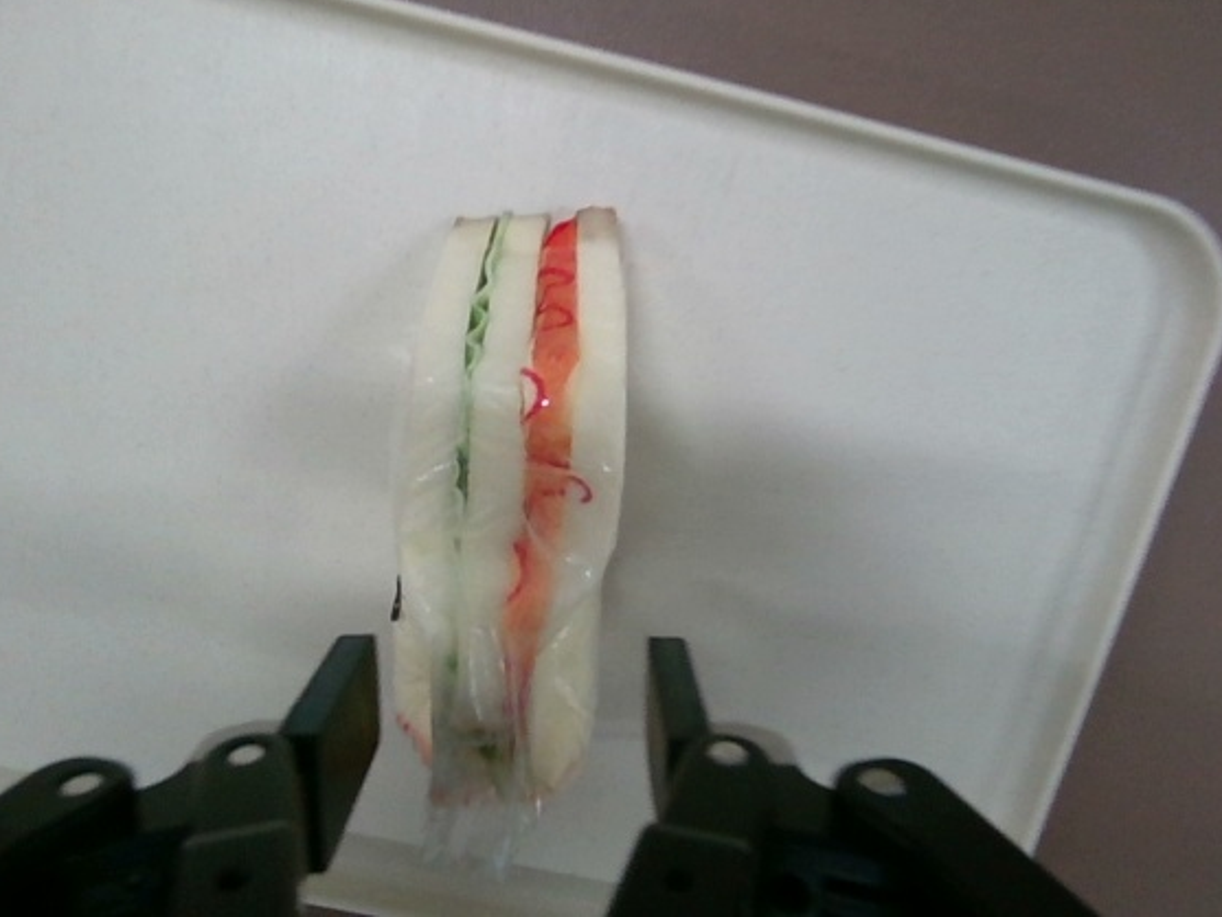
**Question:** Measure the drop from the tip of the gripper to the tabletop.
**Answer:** about 9.4 centimetres

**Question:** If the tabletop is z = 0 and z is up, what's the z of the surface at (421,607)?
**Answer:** about 7.8 centimetres

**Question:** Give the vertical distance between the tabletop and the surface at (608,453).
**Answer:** about 6.4 centimetres

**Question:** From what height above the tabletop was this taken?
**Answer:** about 24.5 centimetres

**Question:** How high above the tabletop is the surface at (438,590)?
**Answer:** about 7.7 centimetres

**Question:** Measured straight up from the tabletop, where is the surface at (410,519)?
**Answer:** about 6.8 centimetres

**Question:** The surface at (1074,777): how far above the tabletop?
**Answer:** about 0.0 centimetres

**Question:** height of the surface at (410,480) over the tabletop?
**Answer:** about 6.4 centimetres

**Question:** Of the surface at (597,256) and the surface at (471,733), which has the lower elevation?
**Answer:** the surface at (597,256)

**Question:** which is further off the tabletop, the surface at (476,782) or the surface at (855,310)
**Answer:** the surface at (476,782)

